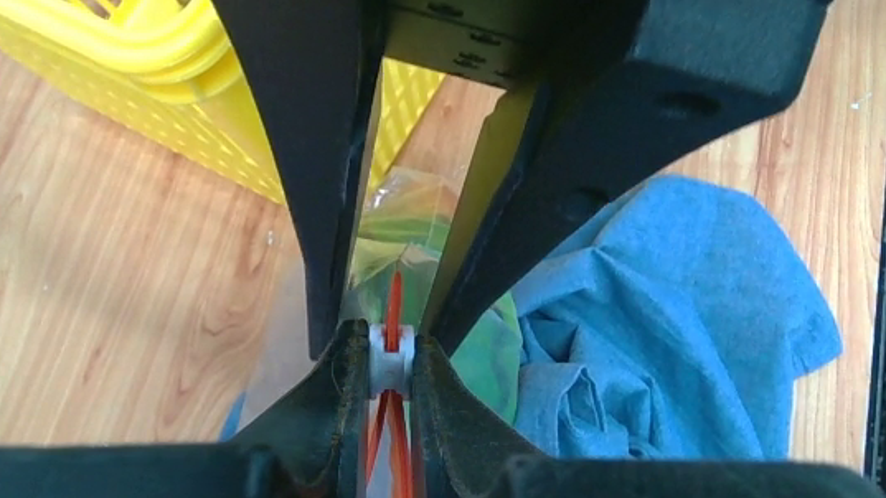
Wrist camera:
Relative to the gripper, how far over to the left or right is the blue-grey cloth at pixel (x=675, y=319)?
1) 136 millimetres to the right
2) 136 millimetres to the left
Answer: 1
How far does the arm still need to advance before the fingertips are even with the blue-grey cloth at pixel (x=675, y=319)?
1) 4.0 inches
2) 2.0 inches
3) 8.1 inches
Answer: 1
